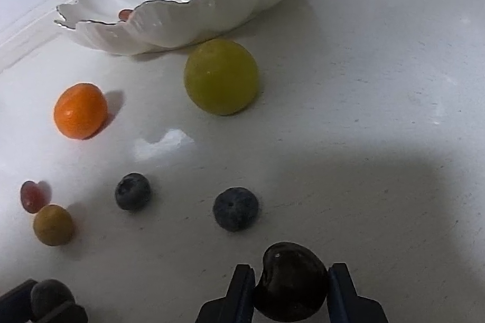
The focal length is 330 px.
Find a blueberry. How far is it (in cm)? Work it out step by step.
Pixel: (237, 205)
Opposite edges: (215, 219), (257, 198)
Span in the image = √((257 - 215)² + (219 - 198)²) = 47 px
True span ≈ 2.3 cm
Distance from the camera = focal length × true span / span in the image = 330 × 2.3 / 47 = 16.1 cm
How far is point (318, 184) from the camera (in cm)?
17.1
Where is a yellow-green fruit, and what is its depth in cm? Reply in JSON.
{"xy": [220, 74], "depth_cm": 18.0}
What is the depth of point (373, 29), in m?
0.249
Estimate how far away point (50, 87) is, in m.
0.279
